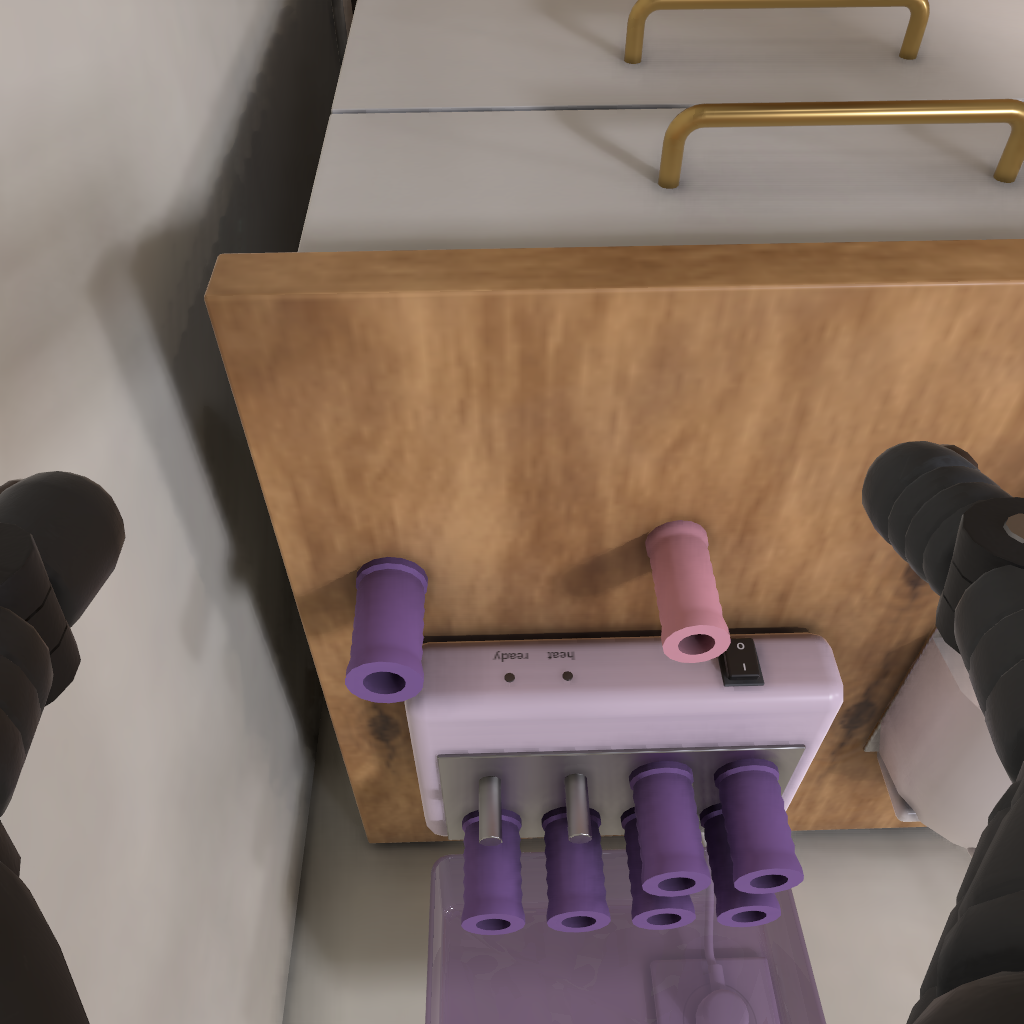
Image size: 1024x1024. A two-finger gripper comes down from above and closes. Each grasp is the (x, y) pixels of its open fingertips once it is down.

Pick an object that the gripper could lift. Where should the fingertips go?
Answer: [[327, 624], [448, 631]]

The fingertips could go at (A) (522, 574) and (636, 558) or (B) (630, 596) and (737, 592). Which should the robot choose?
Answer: B

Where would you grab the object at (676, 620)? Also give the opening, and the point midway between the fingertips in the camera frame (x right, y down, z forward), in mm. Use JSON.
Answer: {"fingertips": [[630, 598], [741, 579]], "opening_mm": 51, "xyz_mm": [80, 36, 418]}

